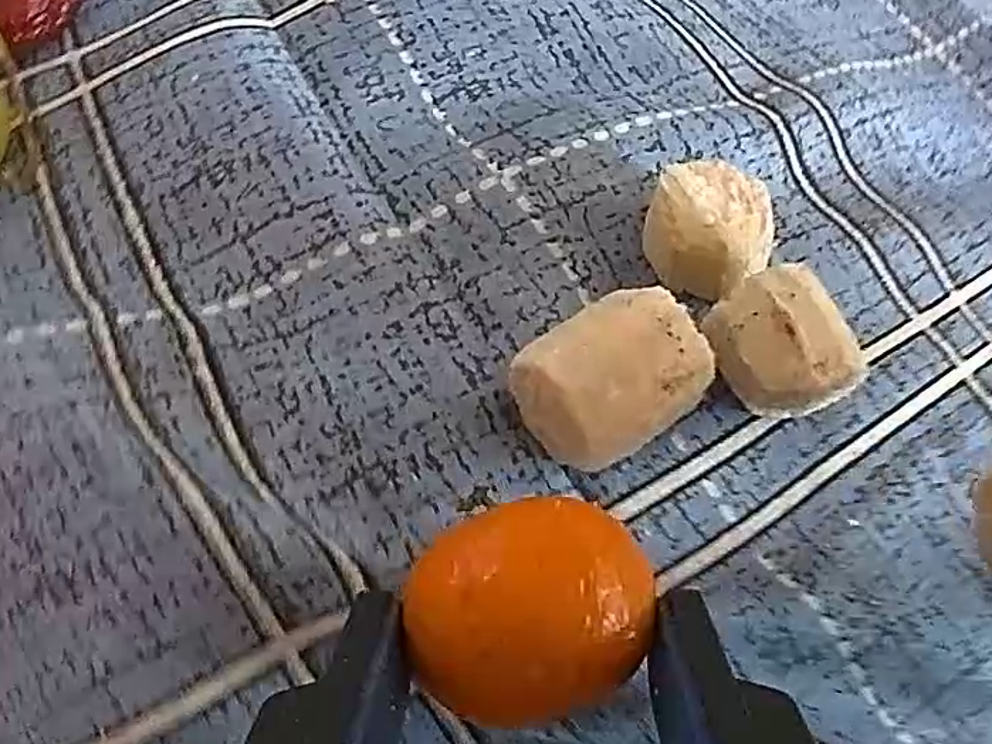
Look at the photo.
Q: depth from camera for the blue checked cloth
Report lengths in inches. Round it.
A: 5 in
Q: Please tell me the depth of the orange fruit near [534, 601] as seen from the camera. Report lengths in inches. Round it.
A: 4 in
